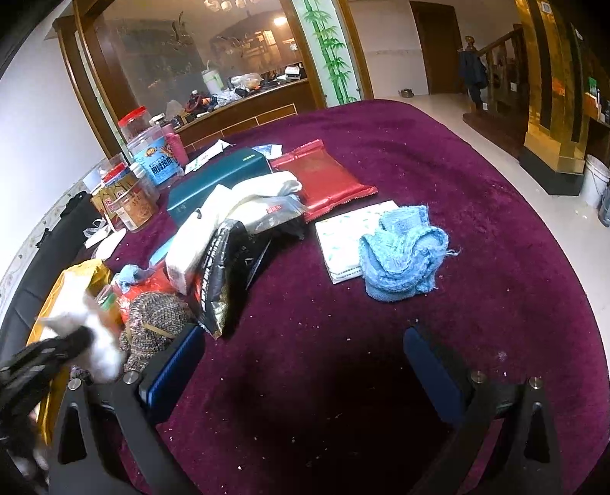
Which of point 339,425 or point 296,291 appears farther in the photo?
point 296,291

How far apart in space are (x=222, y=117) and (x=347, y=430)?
130.5 centimetres

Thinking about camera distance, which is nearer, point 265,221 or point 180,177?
point 265,221

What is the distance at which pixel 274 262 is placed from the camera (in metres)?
0.213

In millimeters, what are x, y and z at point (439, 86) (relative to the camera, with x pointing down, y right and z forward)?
(-3062, 2522, 3137)

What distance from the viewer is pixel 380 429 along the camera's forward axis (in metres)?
0.095

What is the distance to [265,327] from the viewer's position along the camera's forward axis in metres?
0.166

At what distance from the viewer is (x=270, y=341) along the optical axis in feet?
0.513

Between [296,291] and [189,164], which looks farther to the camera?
[189,164]

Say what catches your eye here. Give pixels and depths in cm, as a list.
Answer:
- desk (382, 151): 31.6 cm
- jars (160, 163): 46.8 cm
- blue cloth (402, 255): 12.2 cm

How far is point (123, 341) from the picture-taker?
5.38 inches

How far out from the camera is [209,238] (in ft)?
0.593

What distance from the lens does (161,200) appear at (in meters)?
0.460

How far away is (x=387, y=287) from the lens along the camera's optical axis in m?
0.127

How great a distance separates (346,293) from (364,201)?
0.112 m

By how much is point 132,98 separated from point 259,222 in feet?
5.874

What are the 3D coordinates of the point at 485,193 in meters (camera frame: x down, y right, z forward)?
(-0.060, 0.192, 0.194)

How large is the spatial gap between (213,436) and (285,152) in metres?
0.426
